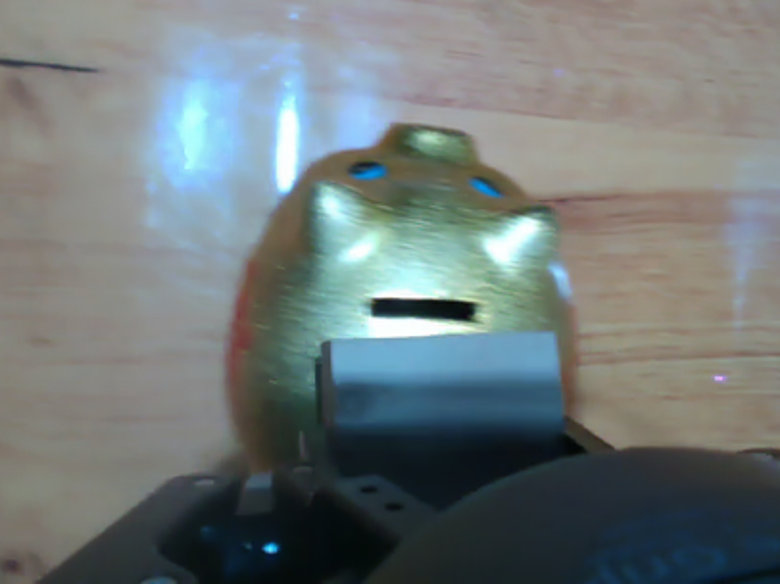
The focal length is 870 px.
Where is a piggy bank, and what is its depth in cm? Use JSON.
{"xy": [406, 248], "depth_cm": 29.0}
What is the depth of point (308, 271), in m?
0.297
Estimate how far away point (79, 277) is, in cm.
40.3
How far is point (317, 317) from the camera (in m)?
0.291
